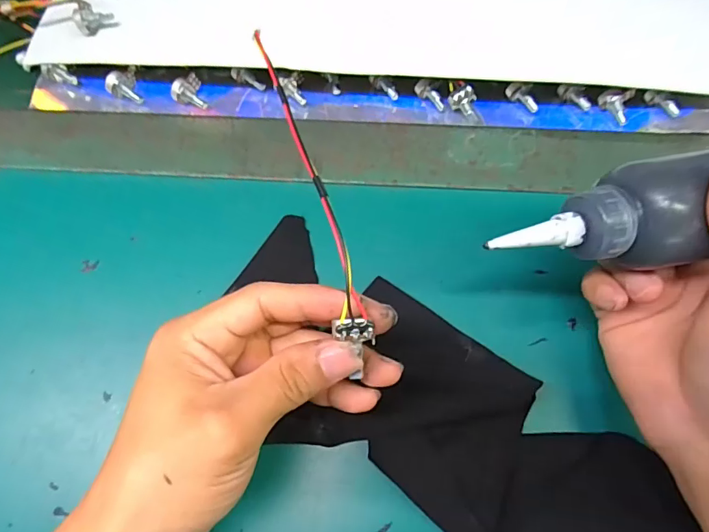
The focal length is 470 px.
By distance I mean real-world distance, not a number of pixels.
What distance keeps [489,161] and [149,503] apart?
26.4 centimetres

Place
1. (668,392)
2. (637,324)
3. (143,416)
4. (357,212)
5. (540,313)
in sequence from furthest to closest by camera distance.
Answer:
(357,212), (540,313), (637,324), (668,392), (143,416)

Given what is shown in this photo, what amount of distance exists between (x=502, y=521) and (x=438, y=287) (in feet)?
0.42

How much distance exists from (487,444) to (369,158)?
0.19 meters

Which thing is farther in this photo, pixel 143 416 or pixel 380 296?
pixel 380 296

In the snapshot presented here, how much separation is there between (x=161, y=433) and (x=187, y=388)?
0.02m

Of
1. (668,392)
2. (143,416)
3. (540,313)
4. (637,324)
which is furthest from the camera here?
(540,313)

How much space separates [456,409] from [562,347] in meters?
0.07

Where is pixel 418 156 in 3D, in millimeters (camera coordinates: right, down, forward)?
(42, -72, 310)

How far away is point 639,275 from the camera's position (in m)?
0.21

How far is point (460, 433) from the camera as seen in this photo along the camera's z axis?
241 millimetres

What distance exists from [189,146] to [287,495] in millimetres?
235

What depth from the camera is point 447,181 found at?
0.997ft

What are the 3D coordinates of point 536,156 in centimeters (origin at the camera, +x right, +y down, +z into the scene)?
(11.9, -7.2, 30.8)

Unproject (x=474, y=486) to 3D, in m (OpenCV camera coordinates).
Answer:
(0.058, 0.108, 0.229)

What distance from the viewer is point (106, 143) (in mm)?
321

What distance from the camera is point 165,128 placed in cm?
32.2

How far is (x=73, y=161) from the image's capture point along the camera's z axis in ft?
1.03

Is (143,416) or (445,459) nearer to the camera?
(143,416)

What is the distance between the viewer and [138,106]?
346 mm

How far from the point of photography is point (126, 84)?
336 millimetres

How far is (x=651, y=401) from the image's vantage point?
211 millimetres

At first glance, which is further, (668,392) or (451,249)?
(451,249)
